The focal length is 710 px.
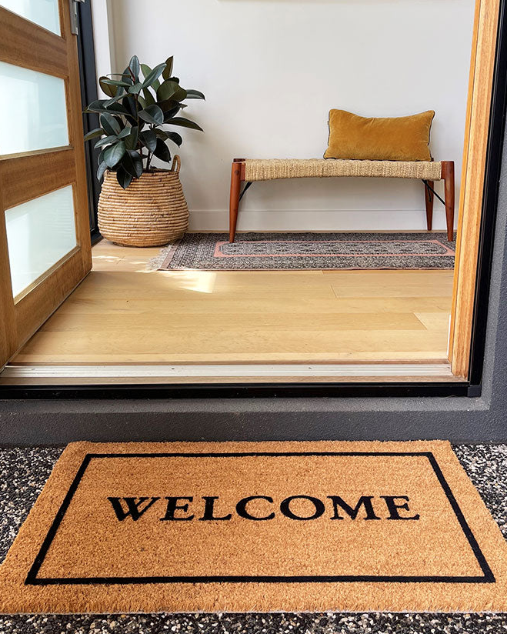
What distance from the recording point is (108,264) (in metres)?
3.25

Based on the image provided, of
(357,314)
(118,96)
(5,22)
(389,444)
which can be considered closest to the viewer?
(389,444)

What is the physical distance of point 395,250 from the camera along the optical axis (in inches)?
138

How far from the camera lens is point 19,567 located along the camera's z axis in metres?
1.22

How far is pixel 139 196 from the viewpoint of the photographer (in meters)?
3.51

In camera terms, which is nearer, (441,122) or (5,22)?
(5,22)

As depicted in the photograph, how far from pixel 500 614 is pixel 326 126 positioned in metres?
3.31

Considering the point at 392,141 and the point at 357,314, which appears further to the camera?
the point at 392,141

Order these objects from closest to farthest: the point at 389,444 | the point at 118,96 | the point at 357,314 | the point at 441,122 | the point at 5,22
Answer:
the point at 389,444, the point at 5,22, the point at 357,314, the point at 118,96, the point at 441,122

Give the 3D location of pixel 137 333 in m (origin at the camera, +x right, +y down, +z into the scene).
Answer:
(-0.36, 0.05, 2.19)

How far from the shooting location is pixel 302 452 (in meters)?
1.60

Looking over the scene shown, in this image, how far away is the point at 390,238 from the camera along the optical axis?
385 cm

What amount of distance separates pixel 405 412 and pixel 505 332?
0.95 ft

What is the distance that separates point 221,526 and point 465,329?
781 millimetres

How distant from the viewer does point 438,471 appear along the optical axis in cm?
152

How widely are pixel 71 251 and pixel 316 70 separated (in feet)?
6.37

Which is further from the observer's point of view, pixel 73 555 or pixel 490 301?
pixel 490 301

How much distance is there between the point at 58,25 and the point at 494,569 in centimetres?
231

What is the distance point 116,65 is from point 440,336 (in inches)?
103

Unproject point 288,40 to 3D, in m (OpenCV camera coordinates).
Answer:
(0.19, -1.51, 3.92)

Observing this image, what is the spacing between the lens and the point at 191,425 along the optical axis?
65.3 inches

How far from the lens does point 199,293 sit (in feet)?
8.86

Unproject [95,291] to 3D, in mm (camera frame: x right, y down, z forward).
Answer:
(-602, -95, 2726)
